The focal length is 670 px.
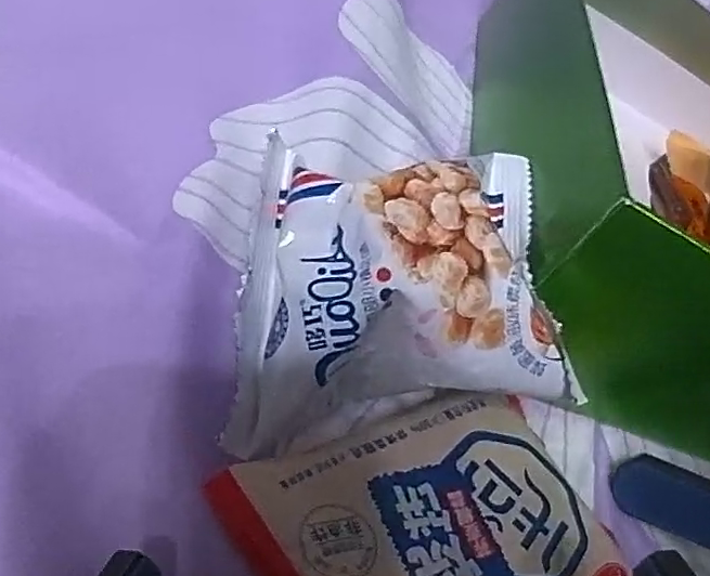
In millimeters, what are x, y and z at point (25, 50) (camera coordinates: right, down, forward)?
(-97, -72, 172)

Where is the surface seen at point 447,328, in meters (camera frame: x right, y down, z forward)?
(0.018, 0.008, 0.131)

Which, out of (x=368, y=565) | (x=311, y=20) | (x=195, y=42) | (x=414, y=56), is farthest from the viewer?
(x=414, y=56)

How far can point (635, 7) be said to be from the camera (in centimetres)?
27.1

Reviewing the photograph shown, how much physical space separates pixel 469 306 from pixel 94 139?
10.7 cm

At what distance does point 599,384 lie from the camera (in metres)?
0.17

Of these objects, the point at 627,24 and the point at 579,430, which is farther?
the point at 627,24

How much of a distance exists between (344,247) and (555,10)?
127 mm

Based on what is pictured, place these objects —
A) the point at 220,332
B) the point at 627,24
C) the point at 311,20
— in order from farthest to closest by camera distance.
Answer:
1. the point at 627,24
2. the point at 311,20
3. the point at 220,332

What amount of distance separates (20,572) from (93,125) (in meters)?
0.12

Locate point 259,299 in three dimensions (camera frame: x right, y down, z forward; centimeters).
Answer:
(-2.0, 0.2, 13.7)

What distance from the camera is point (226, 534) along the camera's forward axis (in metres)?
0.12

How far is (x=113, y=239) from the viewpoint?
0.15 metres

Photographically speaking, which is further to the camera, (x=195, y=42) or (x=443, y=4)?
(x=443, y=4)

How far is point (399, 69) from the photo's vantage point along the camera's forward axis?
232mm

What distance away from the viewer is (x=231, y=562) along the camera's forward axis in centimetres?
12.0

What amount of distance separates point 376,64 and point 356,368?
130 millimetres

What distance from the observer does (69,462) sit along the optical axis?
118 millimetres

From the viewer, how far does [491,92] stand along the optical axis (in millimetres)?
232

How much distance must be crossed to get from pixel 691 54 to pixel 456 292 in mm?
240

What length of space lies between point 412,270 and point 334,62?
11.7cm

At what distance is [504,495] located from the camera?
143 mm

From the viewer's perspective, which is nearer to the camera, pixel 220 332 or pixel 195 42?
pixel 220 332
